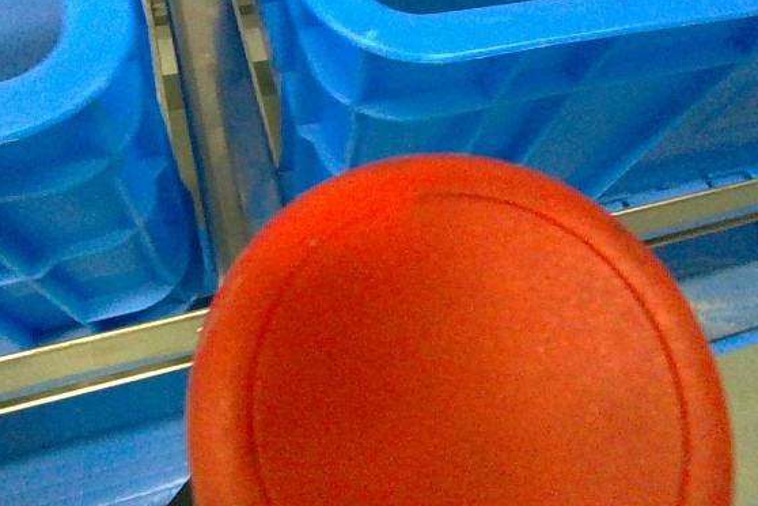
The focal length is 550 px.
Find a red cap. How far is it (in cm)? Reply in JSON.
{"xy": [442, 347], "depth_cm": 7.0}
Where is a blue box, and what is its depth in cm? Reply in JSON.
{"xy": [44, 222], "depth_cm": 15.1}
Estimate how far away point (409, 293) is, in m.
0.072
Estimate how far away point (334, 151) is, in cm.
18.3
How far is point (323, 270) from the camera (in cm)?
7.1
